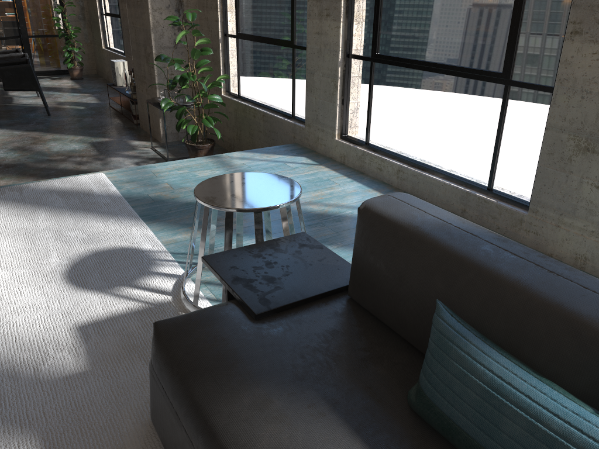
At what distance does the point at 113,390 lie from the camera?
173 cm

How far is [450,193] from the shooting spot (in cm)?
321

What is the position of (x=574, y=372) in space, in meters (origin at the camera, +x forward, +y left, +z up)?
(0.97, -0.52, -0.28)

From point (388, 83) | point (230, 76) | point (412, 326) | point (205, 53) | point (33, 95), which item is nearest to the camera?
point (412, 326)

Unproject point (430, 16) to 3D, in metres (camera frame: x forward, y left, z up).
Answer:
(3.15, -0.80, 1.27)

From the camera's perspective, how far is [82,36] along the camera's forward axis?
1109 centimetres

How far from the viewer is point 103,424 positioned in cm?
160

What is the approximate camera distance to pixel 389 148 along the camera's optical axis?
3.72 metres

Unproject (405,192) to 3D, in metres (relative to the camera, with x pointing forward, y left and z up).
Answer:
(3.55, -0.73, 0.22)

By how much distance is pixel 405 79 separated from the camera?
11.3ft

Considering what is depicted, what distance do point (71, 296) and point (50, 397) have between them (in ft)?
2.12

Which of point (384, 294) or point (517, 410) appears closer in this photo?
point (517, 410)

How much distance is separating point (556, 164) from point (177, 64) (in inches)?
138

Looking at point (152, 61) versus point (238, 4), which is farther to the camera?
point (152, 61)

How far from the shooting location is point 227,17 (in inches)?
218

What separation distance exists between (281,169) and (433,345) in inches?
118

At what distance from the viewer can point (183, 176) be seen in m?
3.79

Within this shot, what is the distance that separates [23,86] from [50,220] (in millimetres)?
5302

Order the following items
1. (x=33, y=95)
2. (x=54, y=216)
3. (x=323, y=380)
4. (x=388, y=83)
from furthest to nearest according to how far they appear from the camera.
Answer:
(x=33, y=95)
(x=388, y=83)
(x=54, y=216)
(x=323, y=380)

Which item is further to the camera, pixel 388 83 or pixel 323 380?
pixel 388 83

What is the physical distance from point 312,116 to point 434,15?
1.47 m

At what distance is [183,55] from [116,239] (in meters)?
3.92

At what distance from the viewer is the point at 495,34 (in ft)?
9.17
